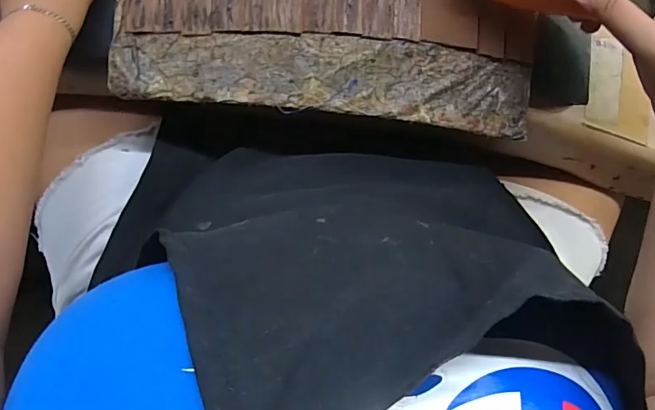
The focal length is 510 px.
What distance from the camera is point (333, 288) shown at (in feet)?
0.593

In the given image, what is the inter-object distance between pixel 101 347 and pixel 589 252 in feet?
1.415

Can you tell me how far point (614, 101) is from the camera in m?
0.366

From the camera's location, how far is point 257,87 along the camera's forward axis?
325 mm

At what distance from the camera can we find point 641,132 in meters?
0.374

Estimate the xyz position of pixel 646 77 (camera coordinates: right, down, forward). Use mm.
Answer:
(184, -84, 246)

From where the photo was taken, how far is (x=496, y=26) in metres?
0.324

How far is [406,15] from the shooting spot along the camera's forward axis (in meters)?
0.322

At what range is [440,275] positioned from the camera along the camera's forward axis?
7.71 inches

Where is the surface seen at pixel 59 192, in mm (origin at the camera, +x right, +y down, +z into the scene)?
(-210, -18, 361)

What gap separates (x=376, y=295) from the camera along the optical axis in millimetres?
182

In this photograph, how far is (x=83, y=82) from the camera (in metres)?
0.362

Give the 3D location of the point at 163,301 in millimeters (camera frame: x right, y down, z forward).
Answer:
(-60, 34, 174)
